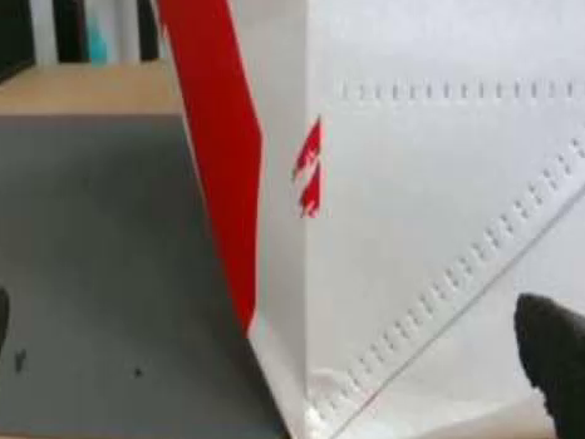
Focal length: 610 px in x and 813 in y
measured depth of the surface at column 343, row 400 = 249 mm
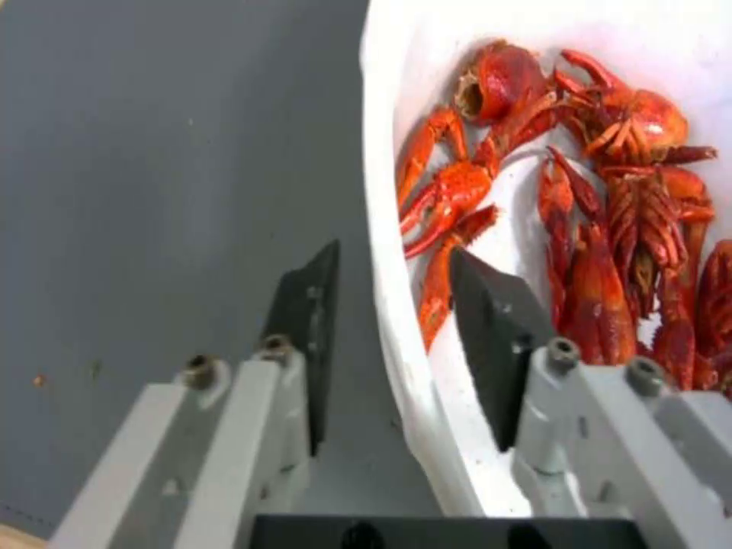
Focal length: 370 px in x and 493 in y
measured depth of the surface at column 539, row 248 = 174 mm
